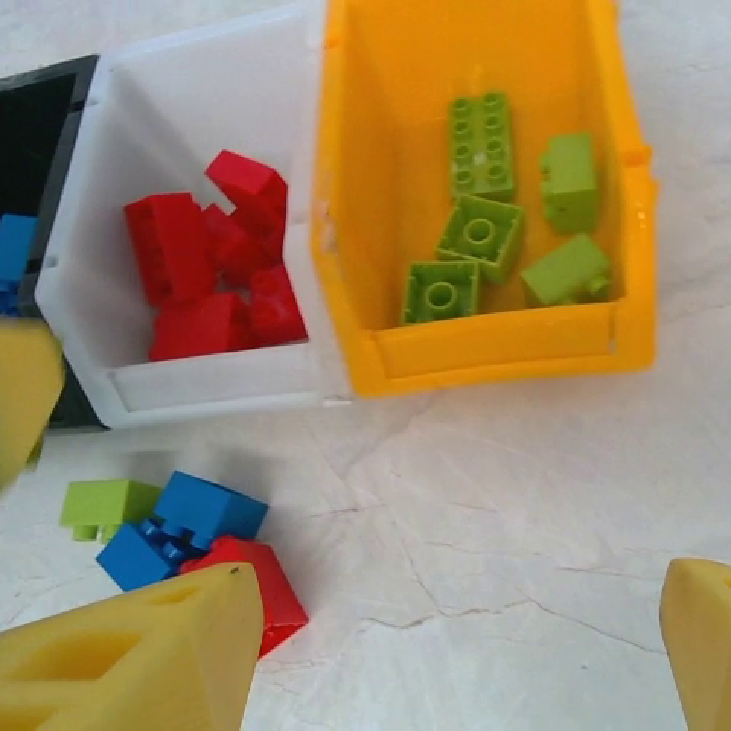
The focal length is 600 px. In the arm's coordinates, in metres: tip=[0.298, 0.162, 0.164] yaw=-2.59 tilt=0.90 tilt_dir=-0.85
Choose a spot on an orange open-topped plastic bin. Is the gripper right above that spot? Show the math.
Orange open-topped plastic bin: pixel (488, 354)
Spot straight below the gripper: (541, 618)
Offset right in the picture ≈ -0.010 m
Offset up in the picture ≈ 0.093 m
Picture right, in the arm's axes = (cos(yaw), sin(yaw)) = (cos(-2.59), sin(-2.59)) = (-0.852, -0.524)
Picture up, in the arm's axes = (-sin(yaw), cos(yaw)) = (0.524, -0.852)
Move = offset right × picture right + offset up × picture up = -0.010 × (-0.852, -0.524) + 0.093 × (0.524, -0.852) = (0.057, -0.074) m
Target = tip + move = (0.298, 0.162) + (0.057, -0.074) = (0.355, 0.088) m
Length of the move = √(0.057² + (-0.074)²) = 0.093 m
Lined up (within 0.02 m)? 0.093 ≥ 0.02, so no
